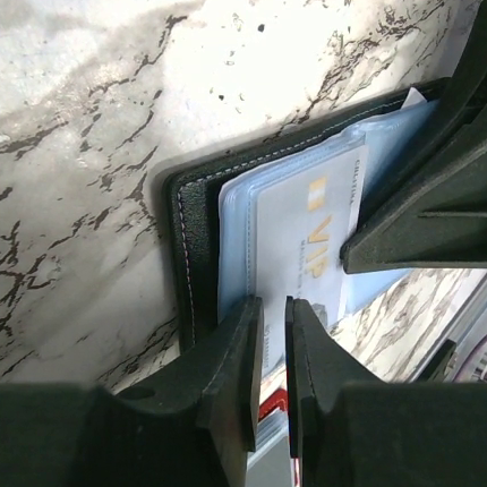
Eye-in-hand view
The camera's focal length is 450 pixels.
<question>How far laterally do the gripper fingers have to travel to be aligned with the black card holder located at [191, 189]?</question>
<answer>Left by 2.0 cm</answer>
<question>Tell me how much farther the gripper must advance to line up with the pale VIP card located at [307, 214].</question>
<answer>2.7 cm</answer>
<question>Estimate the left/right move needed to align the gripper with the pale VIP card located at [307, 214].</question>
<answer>Right by 1.1 cm</answer>
